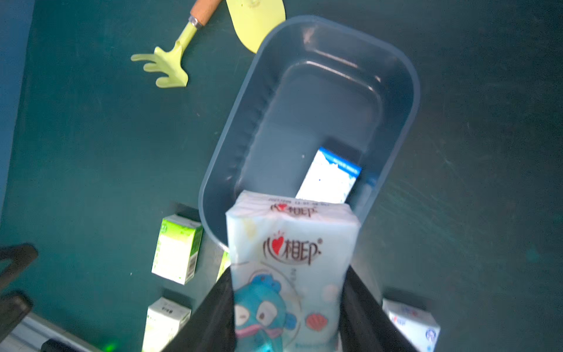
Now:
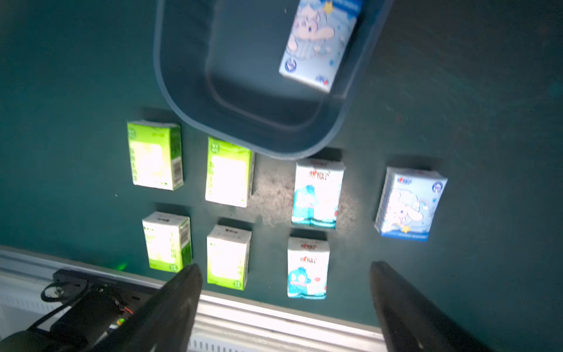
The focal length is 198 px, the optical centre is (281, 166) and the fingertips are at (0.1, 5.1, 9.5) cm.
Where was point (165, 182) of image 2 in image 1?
[179, 277]
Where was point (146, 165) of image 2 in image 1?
[167, 258]
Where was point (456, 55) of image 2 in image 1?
[440, 212]
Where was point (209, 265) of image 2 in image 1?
out of view
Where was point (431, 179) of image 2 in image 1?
[424, 325]
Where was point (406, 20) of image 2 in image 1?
[396, 178]
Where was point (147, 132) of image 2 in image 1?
[176, 229]
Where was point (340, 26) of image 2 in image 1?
[343, 181]
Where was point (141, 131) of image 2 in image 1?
[171, 228]
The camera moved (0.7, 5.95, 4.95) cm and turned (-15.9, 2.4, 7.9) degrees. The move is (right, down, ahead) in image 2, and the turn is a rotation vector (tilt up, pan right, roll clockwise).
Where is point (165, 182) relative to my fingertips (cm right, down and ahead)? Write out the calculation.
Match in image 1: (179, 277)
Lens distortion: small, but non-square pixels can throw off triangulation
Estimated depth ≈ 23.7 cm
Right of the camera = (x - centre x) × depth / focal length = (165 - 281) × 23.7 / 198 = -13.9 cm
Down from the camera = (y - centre y) × depth / focal length = (182 - 166) × 23.7 / 198 = 1.9 cm
From the fingertips = (right, down, depth) - fingertips = (-13.9, 1.9, 23.7) - (0.1, 5.1, 9.5) = (-14.0, -3.2, 14.2) cm
If I closed now, would that point be between the fingertips? no
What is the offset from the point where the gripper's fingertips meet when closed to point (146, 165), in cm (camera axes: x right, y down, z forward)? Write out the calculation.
Match in image 1: (167, 258)
Lens distortion: small, but non-square pixels can throw off triangulation
Estimated depth ≈ 23.2 cm
Right of the camera = (x - centre x) × depth / focal length = (146 - 281) × 23.2 / 198 = -15.8 cm
Down from the camera = (y - centre y) × depth / focal length = (165 - 166) × 23.2 / 198 = -0.1 cm
From the fingertips = (right, down, depth) - fingertips = (-15.8, -0.1, 23.2) - (0.1, 5.1, 9.5) = (-15.9, -5.2, 13.7) cm
If I closed now, would that point be between the fingertips? no
